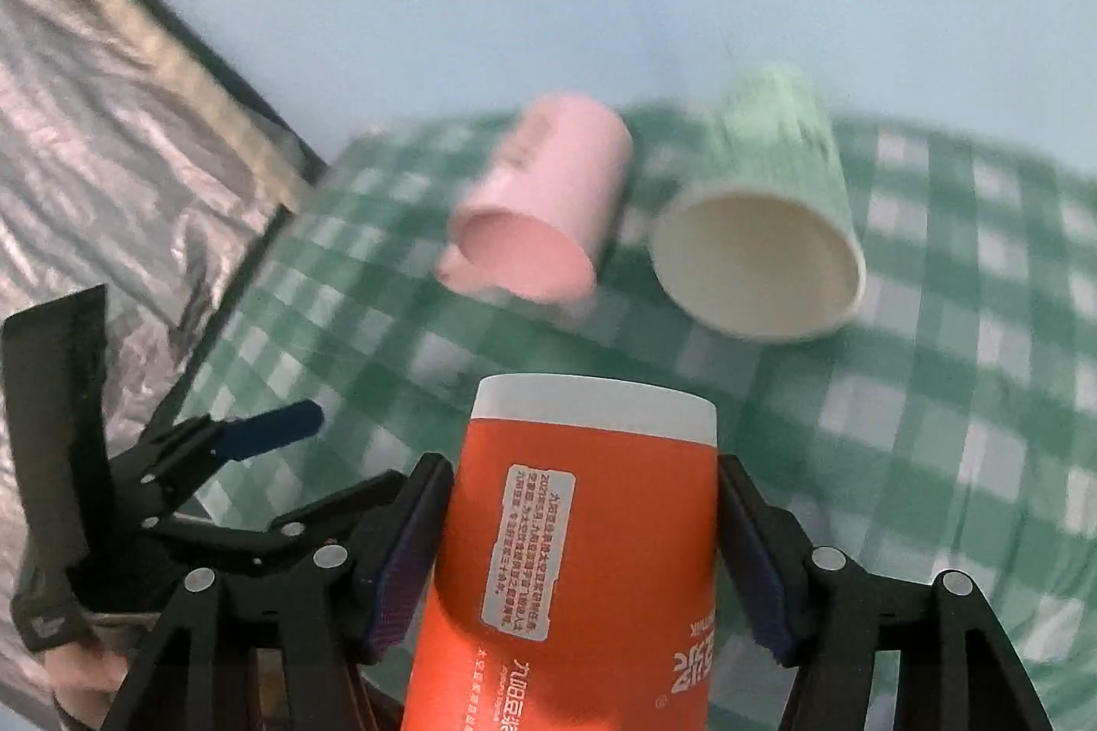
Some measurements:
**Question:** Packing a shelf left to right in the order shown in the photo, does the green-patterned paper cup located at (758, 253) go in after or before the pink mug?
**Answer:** after

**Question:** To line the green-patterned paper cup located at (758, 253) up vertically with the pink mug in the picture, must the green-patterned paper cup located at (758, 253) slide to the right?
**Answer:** no

